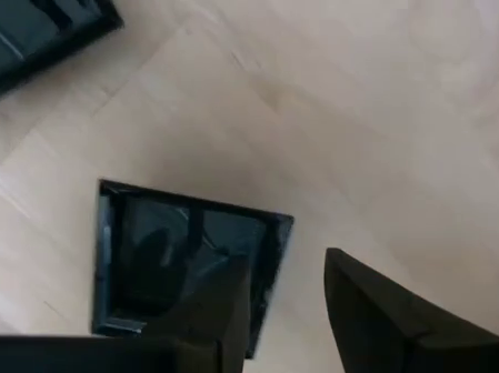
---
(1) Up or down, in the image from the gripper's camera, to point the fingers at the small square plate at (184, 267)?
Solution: down
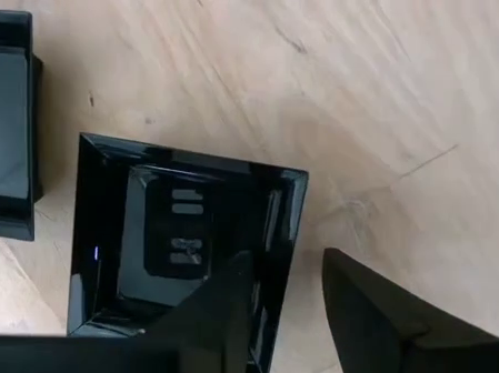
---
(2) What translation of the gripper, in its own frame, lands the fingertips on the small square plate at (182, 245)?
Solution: left: 3.0 centimetres, up: 0.5 centimetres, forward: 0.2 centimetres
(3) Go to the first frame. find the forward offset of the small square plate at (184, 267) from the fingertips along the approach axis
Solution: 2.2 centimetres
